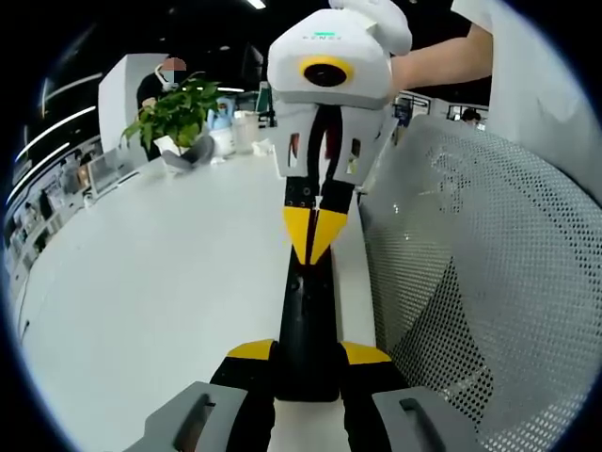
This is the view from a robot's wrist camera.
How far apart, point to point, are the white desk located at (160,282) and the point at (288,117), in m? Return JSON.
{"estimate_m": 0.20}

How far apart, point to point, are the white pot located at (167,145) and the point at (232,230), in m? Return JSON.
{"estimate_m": 0.52}

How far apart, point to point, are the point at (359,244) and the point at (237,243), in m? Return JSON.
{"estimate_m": 0.14}

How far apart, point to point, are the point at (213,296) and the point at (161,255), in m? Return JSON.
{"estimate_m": 0.11}

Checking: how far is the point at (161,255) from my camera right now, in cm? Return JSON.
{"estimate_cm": 20}

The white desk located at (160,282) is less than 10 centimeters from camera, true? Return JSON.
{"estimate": false}

